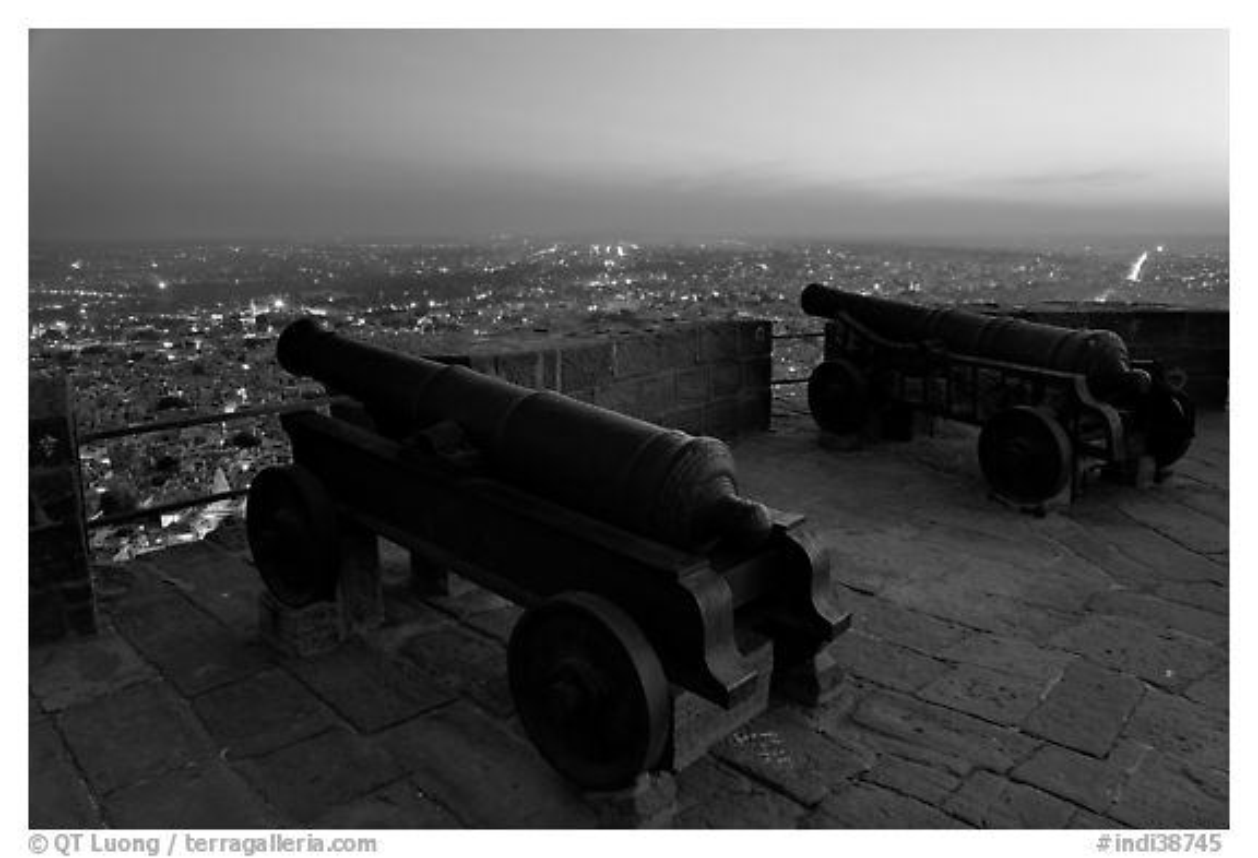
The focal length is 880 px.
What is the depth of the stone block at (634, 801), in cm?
255.9
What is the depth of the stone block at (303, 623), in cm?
361.5
